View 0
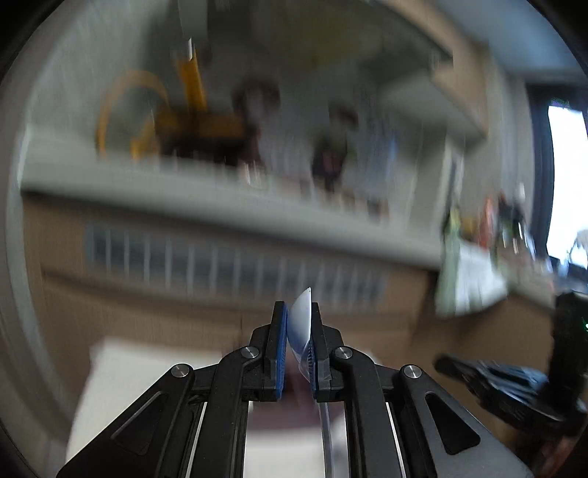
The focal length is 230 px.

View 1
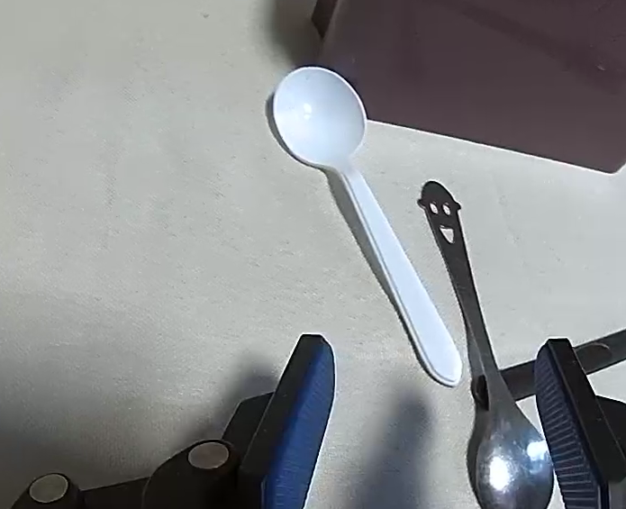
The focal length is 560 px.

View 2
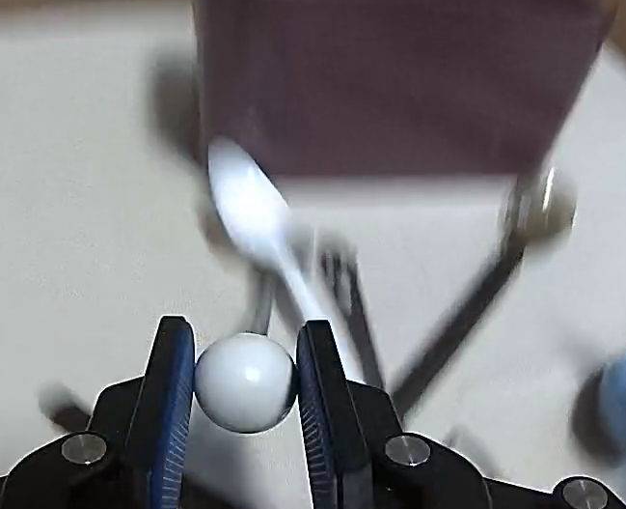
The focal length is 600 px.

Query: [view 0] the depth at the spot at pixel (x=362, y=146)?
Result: 96.7 centimeters, roughly.
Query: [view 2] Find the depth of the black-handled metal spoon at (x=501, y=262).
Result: Maybe 25.4 centimeters.
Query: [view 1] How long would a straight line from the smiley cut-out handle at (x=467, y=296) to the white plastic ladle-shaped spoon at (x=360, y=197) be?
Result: Best guess: 5.3 centimeters.
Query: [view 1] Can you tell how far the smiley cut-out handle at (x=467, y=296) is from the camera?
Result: The depth is 19.1 centimeters.
